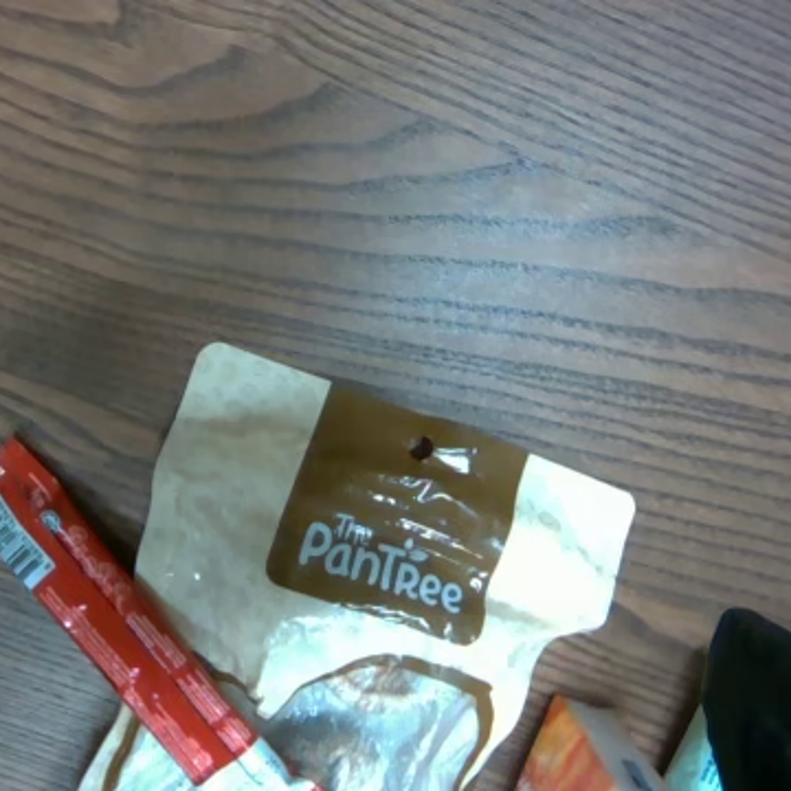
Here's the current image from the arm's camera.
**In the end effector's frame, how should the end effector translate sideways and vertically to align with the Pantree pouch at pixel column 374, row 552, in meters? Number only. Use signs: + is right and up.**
[+0.018, -0.067]

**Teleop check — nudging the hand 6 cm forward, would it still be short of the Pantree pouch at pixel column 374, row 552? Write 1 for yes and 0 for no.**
1

